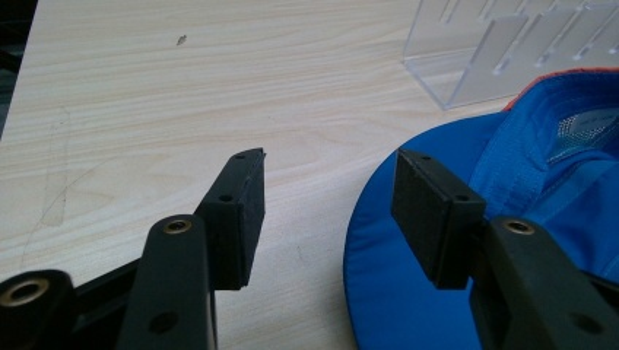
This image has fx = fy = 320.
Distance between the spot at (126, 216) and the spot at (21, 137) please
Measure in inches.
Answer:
3.6
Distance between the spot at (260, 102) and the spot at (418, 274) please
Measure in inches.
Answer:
5.9
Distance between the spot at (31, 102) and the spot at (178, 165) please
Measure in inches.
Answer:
4.5
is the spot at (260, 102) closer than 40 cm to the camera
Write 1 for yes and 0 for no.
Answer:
1
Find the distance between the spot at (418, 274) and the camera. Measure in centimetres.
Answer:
13.8
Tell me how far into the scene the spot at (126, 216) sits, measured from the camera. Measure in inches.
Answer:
6.3
